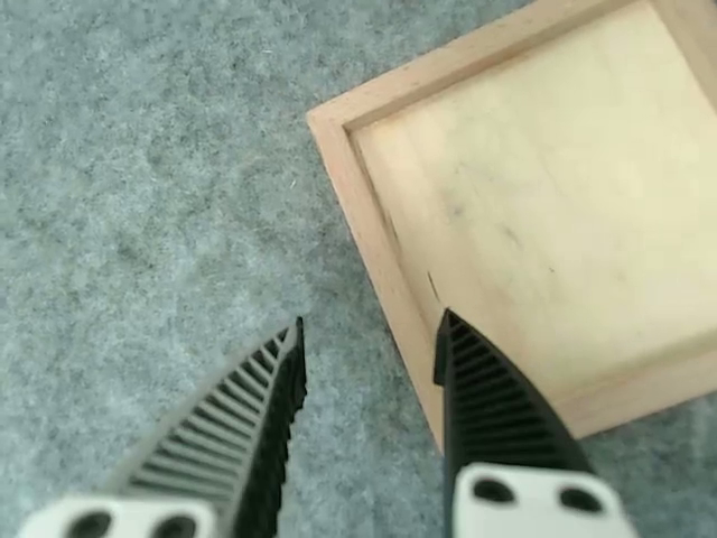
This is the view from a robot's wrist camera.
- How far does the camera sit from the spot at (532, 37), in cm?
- 15.6 centimeters
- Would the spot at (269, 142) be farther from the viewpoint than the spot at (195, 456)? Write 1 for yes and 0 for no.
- 1
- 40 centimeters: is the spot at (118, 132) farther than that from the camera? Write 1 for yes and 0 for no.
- 0
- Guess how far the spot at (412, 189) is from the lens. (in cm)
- 16.2 centimeters
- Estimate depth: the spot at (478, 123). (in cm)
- 16.1 centimeters
